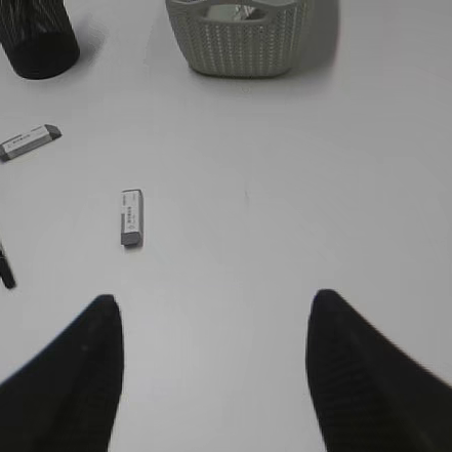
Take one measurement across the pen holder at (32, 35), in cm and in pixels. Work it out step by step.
Real size ~ 7.4 cm
Opposite edges: (1, 44), (69, 20)
Size in the image = sqrt((69 - 1)**2 + (44 - 20)**2) = 72 px
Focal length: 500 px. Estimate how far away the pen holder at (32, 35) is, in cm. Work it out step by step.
Distance from the camera = focal length * real size / size in the image = 500 * 7.4 / 72 = 51.4 cm
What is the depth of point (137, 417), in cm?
33.6
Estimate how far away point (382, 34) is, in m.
0.55
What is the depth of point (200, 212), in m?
0.43
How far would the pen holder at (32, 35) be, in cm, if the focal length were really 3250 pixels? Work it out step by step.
Distance from the camera = focal length * real size / size in the image = 3250 * 7.4 / 72 = 334.0 cm
